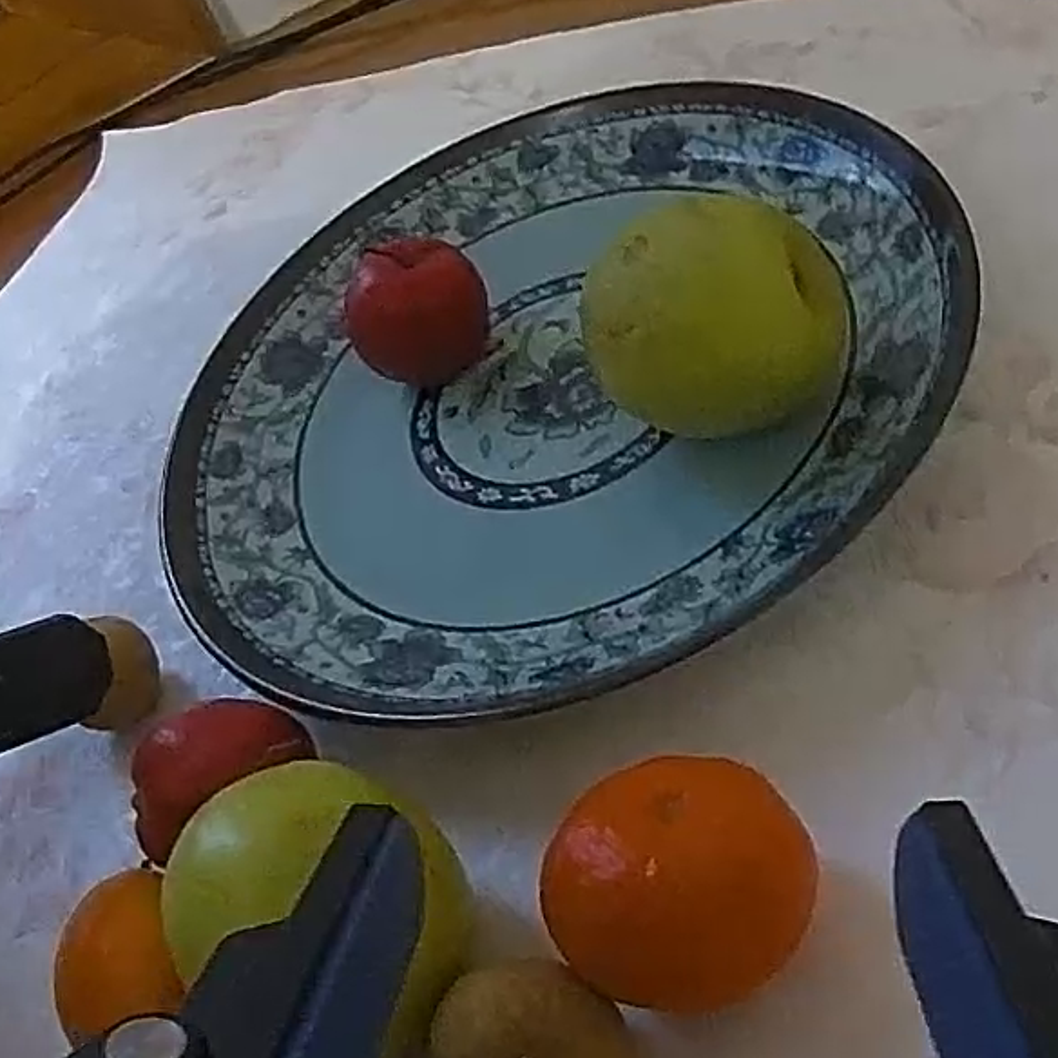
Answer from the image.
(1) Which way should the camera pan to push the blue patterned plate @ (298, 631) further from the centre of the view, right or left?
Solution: right
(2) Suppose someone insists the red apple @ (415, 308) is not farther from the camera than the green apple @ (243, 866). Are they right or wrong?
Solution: wrong
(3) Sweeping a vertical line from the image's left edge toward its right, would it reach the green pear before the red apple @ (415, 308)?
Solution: no
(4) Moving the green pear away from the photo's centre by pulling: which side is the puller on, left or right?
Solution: right
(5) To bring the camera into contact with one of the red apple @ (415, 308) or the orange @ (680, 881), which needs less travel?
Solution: the orange
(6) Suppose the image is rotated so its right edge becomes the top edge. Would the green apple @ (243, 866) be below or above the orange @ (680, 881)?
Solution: below
